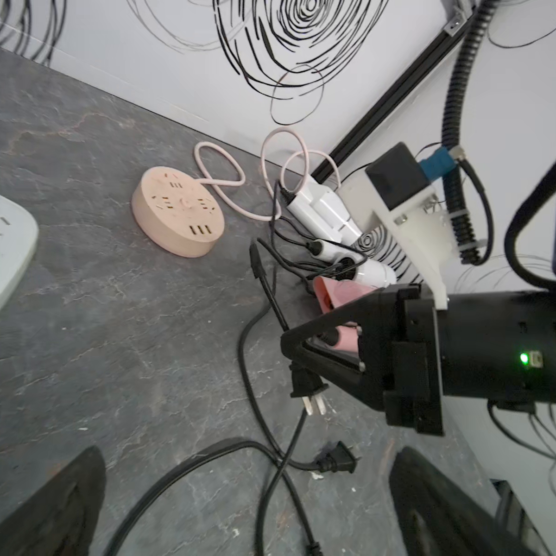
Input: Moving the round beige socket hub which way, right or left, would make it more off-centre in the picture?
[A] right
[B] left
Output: B
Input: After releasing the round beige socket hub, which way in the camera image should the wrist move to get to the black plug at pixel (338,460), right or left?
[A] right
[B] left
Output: A
